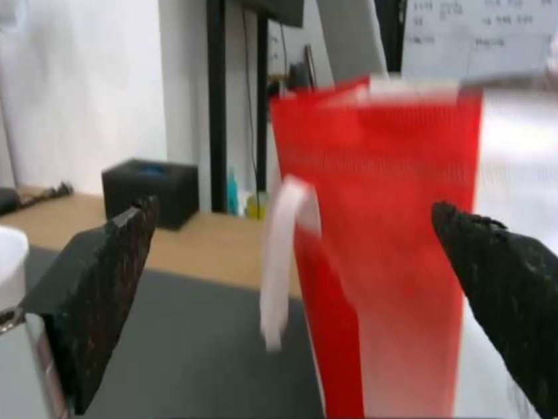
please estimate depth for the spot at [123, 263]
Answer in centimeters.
9.8 cm.
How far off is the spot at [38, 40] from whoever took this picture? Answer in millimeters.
844 mm.
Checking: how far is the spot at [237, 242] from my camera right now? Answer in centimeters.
73.0 cm.
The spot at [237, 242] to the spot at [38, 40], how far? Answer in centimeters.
70.2 cm.
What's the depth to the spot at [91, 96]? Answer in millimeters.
855 mm.
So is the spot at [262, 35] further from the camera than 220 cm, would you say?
No.
